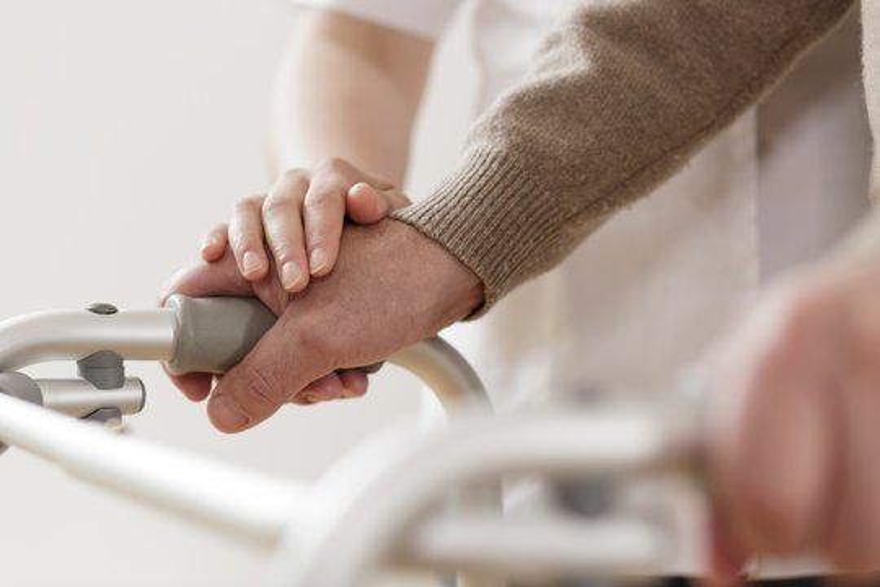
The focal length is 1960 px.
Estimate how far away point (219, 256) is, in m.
1.14
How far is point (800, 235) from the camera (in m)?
1.46
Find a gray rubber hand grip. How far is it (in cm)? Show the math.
Position in the image: (215, 331)
Opposite edges: (167, 364), (271, 312)
Size in the image = sqrt((271 - 167)^2 + (364 - 312)^2) = 116 px
Physical size: about 6.5 cm
Distance from the camera = focal length * physical size / size in the image = 1960 * 6.5 / 116 = 109.8 cm
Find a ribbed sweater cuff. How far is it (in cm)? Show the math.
Position in the image: (486, 219)
Opposite edges: (452, 175), (520, 264)
Size in the image = sqrt((520 - 452)^2 + (264 - 175)^2) = 112 px
Physical size: about 6.5 cm
Distance from the camera = focal length * physical size / size in the image = 1960 * 6.5 / 112 = 113.8 cm
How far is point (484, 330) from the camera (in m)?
1.47
